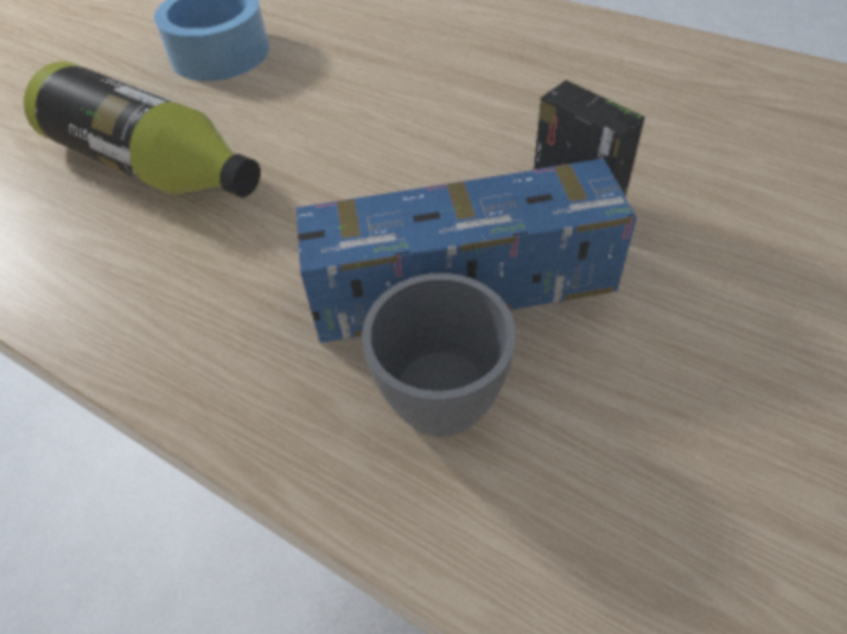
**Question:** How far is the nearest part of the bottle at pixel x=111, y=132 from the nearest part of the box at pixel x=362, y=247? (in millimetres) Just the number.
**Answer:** 83

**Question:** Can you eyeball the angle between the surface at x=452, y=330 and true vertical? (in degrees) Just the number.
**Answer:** 14

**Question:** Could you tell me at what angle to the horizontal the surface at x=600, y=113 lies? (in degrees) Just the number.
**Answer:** 1

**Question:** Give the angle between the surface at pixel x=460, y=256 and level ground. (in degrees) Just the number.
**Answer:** 90

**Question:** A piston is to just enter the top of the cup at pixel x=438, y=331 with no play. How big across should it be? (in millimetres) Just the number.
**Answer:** 73

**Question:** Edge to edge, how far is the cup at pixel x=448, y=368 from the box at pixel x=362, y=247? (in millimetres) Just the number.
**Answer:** 13

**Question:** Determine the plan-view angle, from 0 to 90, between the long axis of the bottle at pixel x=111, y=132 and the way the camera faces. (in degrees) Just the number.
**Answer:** 55

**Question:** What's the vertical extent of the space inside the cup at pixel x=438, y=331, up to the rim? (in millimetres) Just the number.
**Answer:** 58

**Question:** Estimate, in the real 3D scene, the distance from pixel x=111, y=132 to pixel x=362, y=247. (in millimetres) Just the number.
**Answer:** 245

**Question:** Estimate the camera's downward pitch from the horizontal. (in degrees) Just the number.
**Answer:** 53

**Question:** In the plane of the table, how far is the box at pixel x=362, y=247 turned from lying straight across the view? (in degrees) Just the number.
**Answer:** 10

